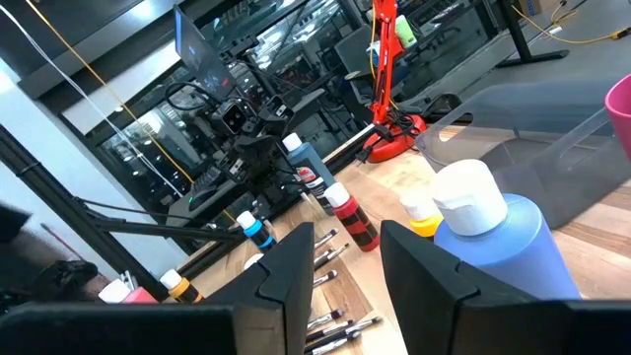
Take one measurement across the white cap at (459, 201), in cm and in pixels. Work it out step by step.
Actual span ≈ 2.7 cm
Opposite edges: (441, 211), (495, 184)
Span in pixels = √((495 − 441)² + (211 − 184)²) = 60 px
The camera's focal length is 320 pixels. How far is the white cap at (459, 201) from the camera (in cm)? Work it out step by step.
Distance from the camera = focal length × actual span / span in pixels = 320 × 2.7 / 60 = 14.4 cm
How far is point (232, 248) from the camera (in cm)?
76.3
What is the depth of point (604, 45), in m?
2.294
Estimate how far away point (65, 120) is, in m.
3.143
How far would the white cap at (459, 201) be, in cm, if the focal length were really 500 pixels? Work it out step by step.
Distance from the camera = focal length × actual span / span in pixels = 500 × 2.7 / 60 = 22.5 cm
